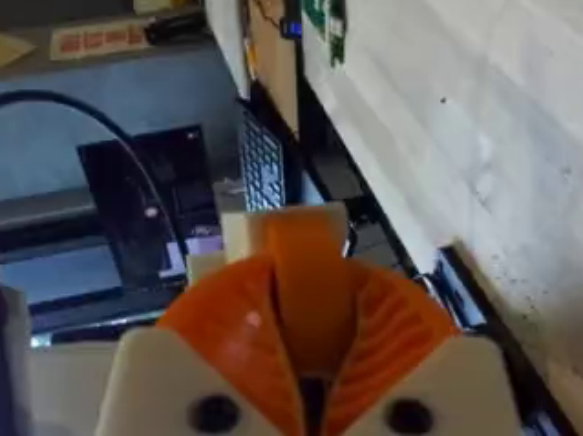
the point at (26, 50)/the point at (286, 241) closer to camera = point at (286, 241)
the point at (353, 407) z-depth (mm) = 149
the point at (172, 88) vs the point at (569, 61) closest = point at (569, 61)
